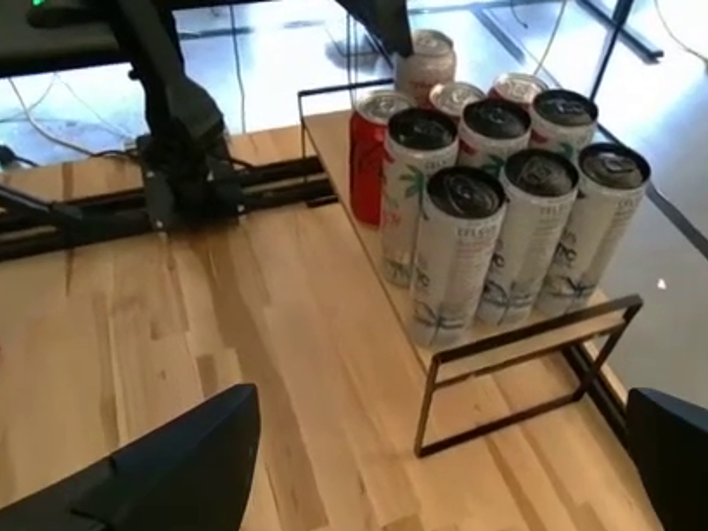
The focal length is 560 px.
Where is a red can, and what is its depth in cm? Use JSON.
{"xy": [364, 187], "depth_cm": 54.7}
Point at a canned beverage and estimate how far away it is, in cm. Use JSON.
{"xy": [464, 199], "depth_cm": 37.9}
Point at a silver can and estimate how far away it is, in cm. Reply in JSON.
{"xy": [613, 166], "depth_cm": 41.8}
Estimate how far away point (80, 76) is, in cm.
242.1
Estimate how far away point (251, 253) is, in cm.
74.3
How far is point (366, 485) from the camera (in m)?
0.558
